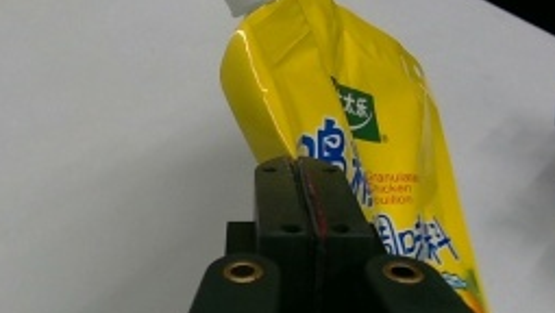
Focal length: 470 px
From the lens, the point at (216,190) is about 23.6 cm away.
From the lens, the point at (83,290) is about 19.0 cm away.
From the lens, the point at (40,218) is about 20.6 cm away.
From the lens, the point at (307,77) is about 12.1 cm away.
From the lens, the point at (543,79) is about 36.0 cm away.
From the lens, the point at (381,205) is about 14.0 cm away.
